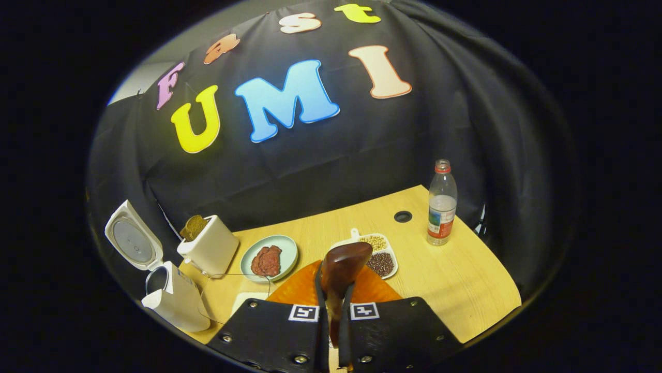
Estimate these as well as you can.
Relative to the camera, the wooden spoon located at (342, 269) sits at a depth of 9 centimetres.
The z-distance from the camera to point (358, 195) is 63 centimetres.
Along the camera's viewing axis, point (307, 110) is 50 centimetres out.
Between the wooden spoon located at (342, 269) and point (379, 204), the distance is 49 centimetres.
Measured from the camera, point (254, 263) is 41 centimetres away.
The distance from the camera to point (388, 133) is 53 centimetres.
